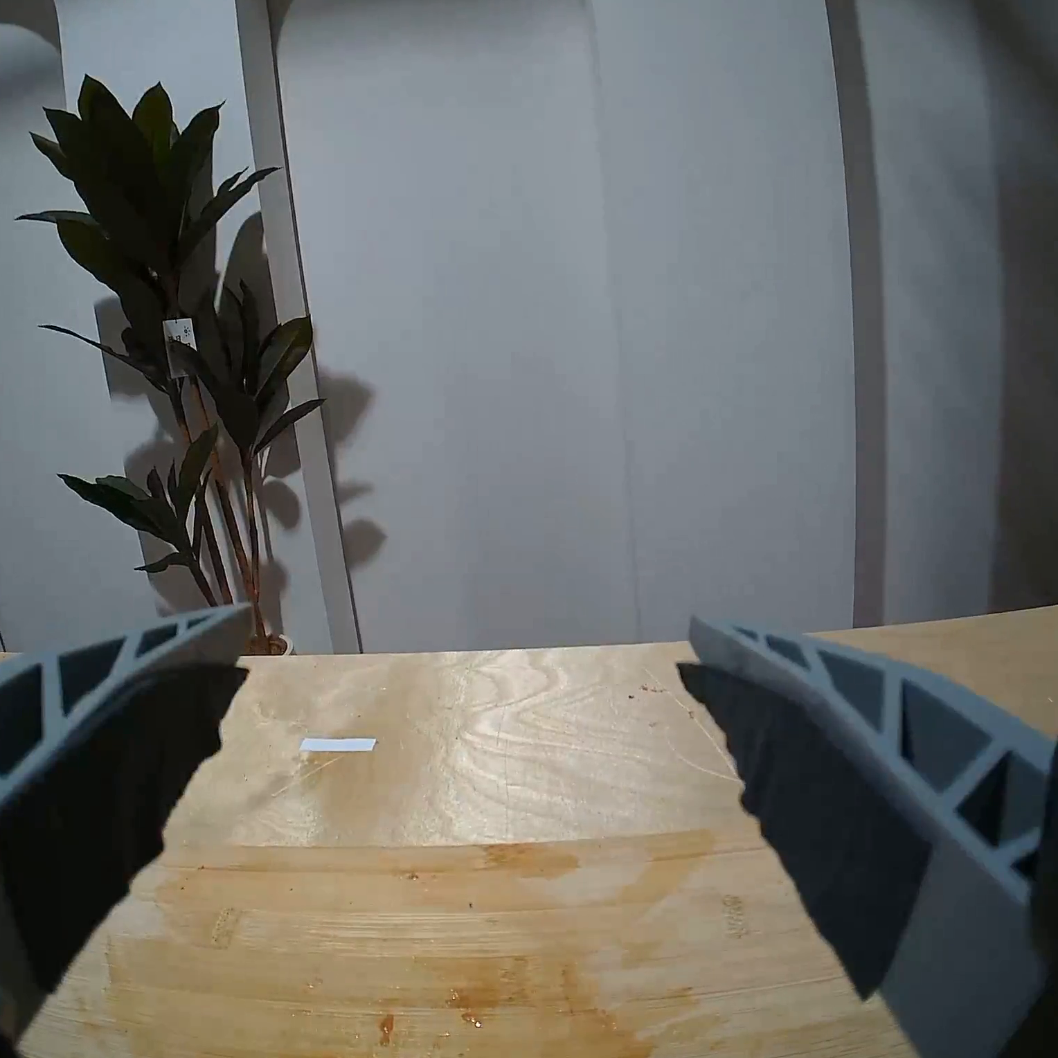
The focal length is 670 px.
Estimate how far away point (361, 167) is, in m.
1.68
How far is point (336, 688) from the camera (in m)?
0.43
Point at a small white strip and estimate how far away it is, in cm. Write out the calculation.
Position in the image: (339, 746)
Opposite edges: (300, 744), (374, 744)
Apparent span = 374 - 300 = 74 px
True span ≈ 4.4 cm
Distance from the camera = focal length · true span / apparent span = 670 · 4.4 / 74 = 39.8 cm
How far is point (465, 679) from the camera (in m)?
0.43
